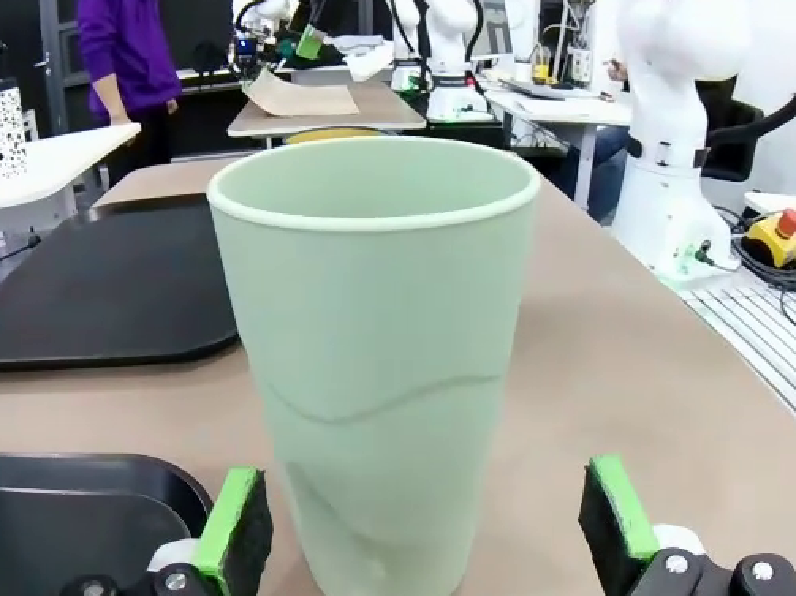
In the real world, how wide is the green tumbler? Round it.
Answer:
0.07 m.
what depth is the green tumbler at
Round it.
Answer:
0.13 m.
